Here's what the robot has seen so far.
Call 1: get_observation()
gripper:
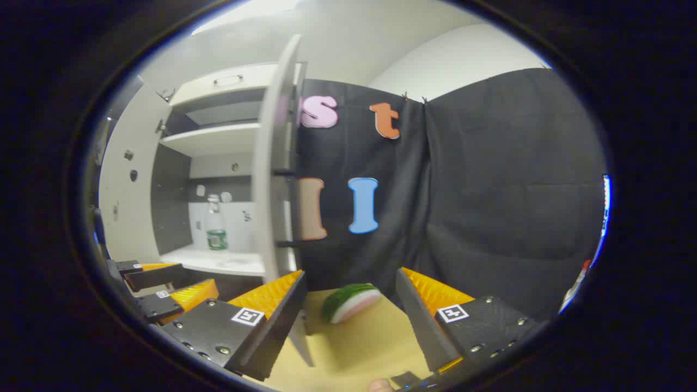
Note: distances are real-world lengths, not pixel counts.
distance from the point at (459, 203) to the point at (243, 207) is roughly 103 cm
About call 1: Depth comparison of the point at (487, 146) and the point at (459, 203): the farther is the point at (459, 203).
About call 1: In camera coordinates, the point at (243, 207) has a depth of 62 cm.
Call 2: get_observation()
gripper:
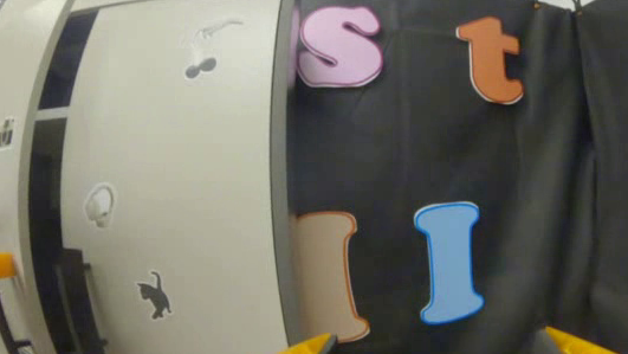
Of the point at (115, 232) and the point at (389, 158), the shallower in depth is the point at (115, 232).
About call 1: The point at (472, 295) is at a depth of 64 cm.
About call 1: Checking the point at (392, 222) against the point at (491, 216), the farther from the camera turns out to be the point at (392, 222).
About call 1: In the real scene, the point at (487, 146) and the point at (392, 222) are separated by 69 cm, point to point.
